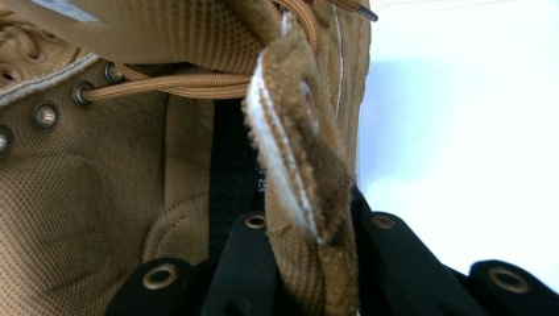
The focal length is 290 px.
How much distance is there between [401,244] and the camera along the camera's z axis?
0.226 feet

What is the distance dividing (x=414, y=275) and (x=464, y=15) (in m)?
0.371

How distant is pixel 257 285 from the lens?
0.190ft

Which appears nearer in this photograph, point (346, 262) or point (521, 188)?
point (346, 262)

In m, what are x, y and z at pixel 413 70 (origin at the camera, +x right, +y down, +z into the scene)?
(0.159, -0.104, 0.336)

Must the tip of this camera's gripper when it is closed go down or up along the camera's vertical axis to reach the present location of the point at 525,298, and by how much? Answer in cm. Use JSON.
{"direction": "down", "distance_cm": 1.9}

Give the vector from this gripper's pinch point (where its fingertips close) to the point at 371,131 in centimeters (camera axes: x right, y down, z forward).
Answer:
(10.4, -4.2, 23.6)

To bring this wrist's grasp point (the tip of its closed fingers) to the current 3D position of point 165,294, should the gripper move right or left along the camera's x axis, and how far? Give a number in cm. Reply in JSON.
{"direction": "left", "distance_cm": 3.2}

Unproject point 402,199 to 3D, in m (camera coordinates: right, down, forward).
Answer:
(0.148, 0.048, 0.339)

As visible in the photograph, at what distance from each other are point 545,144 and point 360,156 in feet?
0.622

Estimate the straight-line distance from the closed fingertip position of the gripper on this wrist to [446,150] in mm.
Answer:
283

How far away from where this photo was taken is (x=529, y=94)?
0.306 meters

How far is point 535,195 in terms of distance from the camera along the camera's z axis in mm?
304

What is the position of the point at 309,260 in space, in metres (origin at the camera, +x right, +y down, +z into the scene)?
(0.007, 0.021, 0.060)

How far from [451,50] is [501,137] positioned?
112mm

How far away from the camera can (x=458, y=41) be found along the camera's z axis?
323 mm

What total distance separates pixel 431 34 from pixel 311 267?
0.361 meters

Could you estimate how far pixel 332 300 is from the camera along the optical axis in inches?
2.39

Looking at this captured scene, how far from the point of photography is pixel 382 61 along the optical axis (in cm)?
34.4

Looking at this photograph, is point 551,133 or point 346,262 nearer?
point 346,262

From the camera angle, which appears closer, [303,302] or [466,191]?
[303,302]

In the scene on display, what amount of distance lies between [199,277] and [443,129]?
1.115ft

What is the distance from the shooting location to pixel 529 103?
306 millimetres

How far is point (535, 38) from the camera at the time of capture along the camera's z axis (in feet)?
0.998

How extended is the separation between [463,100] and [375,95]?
9.6 cm
